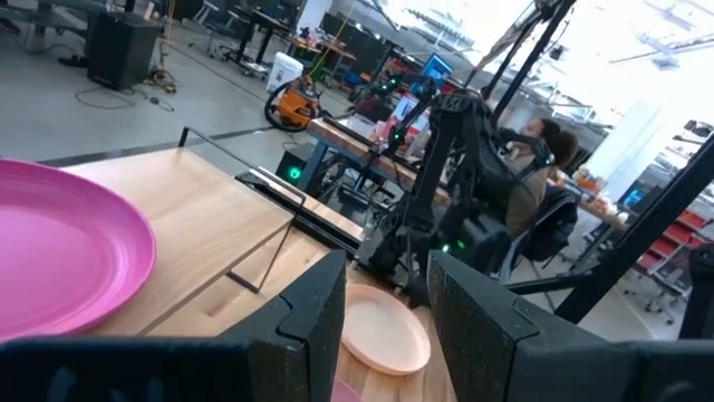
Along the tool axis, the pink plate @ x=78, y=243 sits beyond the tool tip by 169 mm.
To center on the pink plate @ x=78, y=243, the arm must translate left.
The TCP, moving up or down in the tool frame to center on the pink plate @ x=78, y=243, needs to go 76 mm down.
